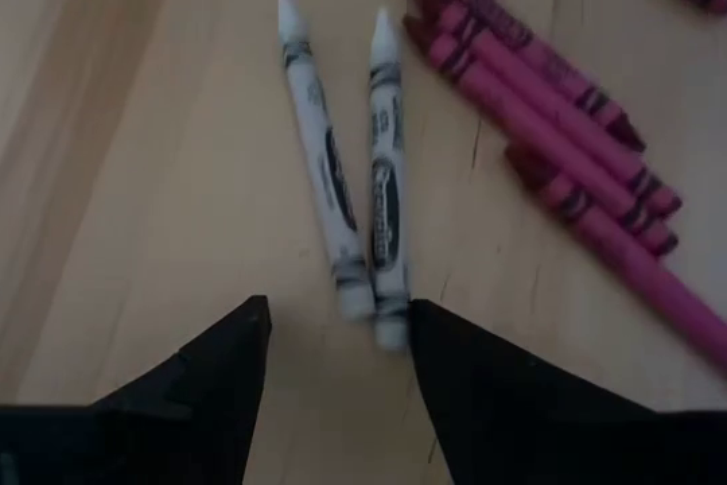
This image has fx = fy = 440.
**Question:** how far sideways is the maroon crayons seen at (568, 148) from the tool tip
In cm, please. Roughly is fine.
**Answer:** Probably 6cm to the right.

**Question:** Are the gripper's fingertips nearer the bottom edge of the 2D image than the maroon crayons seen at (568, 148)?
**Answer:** Yes.

